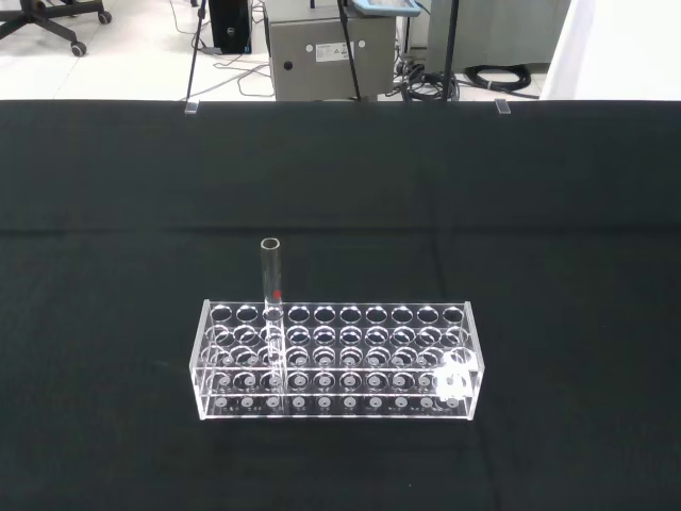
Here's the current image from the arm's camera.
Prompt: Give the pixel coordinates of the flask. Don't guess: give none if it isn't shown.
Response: none

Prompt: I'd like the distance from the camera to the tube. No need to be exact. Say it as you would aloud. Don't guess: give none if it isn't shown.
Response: five hundred seventy-two millimetres

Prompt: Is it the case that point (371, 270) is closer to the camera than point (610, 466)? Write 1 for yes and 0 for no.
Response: 0

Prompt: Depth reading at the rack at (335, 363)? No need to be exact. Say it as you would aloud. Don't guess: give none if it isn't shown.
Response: five hundred ninety millimetres

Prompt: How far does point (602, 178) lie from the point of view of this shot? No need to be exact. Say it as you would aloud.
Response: nine hundred nineteen millimetres

